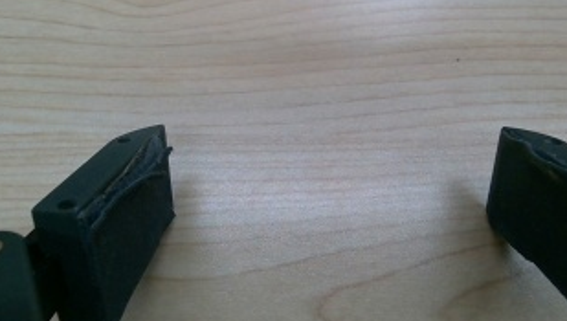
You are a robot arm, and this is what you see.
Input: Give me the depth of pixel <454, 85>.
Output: 0.119 m.
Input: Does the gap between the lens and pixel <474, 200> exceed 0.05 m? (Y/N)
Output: Y.
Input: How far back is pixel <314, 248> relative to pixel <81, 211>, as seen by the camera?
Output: 0.040 m.
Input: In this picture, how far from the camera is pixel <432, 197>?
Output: 0.106 m.
